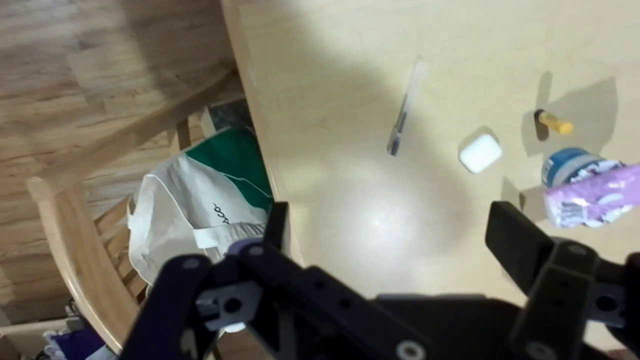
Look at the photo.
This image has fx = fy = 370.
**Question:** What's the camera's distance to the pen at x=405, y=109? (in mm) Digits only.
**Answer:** 522

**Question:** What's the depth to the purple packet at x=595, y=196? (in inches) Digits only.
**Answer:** 17.5

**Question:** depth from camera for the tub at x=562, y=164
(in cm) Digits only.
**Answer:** 51.7

